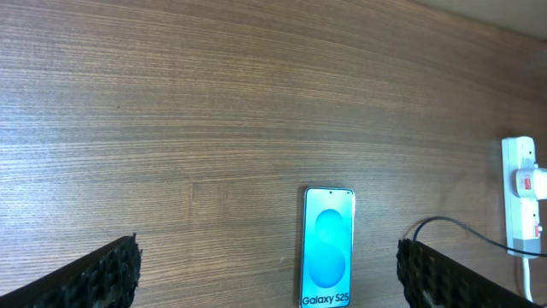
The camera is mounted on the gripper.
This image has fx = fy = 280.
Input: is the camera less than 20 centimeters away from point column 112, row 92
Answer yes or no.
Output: No
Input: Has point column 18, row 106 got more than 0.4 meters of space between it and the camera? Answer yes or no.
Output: No
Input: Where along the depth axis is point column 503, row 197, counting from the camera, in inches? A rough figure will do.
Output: Its depth is about 19 inches.
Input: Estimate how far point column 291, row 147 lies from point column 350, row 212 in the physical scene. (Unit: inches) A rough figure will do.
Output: Roughly 4 inches in a straight line.
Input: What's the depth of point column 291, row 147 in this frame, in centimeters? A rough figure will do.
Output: Looks like 34 centimeters.
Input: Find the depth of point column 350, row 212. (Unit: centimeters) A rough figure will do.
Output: Looks like 35 centimeters.
